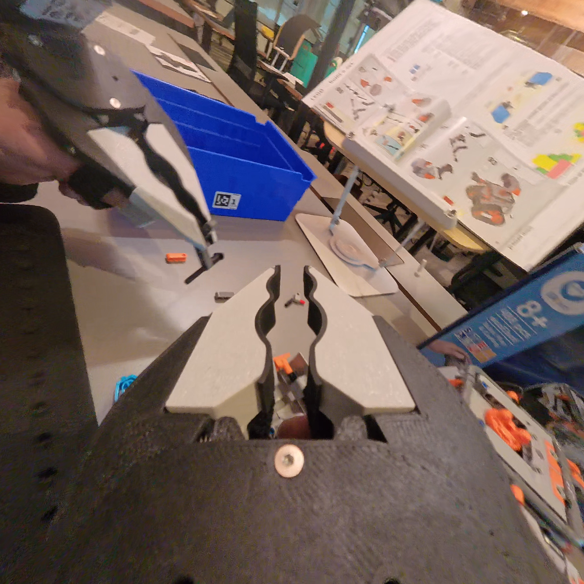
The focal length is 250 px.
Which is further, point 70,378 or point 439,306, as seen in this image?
point 439,306

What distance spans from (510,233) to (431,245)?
10.189ft

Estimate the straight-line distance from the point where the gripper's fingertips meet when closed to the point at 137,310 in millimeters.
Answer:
188

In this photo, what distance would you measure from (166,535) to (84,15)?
10.45 inches

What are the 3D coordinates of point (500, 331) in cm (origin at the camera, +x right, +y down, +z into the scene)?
(26.3, 5.0, 30.8)

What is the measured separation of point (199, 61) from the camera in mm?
1085

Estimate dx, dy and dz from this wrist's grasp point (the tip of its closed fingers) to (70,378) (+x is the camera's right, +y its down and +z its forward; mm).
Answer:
(-162, 78, 26)

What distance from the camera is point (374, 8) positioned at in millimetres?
1635

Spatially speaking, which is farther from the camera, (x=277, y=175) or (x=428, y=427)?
(x=277, y=175)

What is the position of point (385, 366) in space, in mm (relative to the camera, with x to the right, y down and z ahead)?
(28, 23, 74)

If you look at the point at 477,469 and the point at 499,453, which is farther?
the point at 499,453

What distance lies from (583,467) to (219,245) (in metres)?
0.513

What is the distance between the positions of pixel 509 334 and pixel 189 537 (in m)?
0.387

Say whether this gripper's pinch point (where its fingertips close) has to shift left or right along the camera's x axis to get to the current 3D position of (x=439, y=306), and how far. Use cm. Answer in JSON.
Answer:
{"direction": "right", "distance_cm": 32.1}

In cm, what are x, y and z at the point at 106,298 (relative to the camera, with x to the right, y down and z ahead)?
(-18.4, 0.7, 24.3)

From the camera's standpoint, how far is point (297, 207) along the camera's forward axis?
0.546 metres

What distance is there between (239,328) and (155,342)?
190 millimetres

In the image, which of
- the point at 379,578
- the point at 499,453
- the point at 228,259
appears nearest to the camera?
the point at 379,578

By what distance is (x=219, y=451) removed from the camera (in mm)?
51

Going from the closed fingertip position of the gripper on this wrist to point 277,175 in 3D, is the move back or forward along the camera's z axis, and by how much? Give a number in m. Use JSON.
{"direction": "forward", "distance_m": 0.227}

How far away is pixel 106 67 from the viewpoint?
0.176m

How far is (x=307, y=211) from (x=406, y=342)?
512 millimetres

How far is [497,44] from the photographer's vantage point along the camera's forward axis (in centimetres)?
38.8

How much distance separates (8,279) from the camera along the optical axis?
20.0 centimetres

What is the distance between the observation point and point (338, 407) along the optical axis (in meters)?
0.069

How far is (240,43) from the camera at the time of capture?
2177mm

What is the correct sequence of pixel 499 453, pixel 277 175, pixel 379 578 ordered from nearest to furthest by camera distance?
pixel 379 578, pixel 499 453, pixel 277 175
